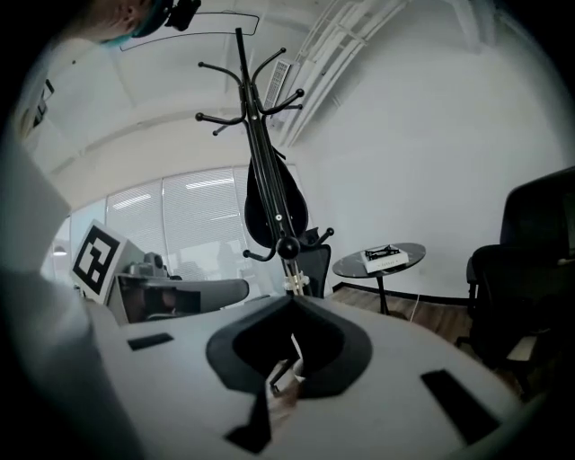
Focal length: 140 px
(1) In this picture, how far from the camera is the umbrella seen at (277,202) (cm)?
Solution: 23.9 cm
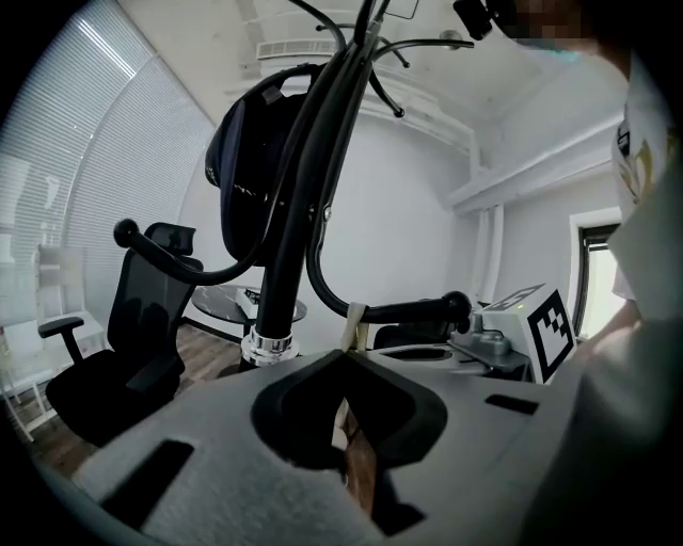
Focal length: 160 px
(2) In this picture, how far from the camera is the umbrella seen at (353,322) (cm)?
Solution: 11.3 cm
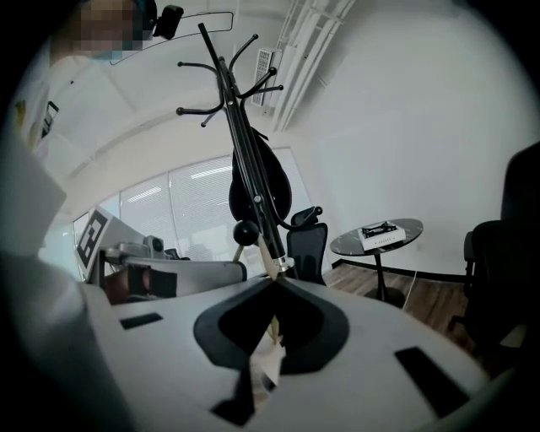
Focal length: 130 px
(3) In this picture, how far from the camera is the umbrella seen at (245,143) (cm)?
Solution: 22.9 cm
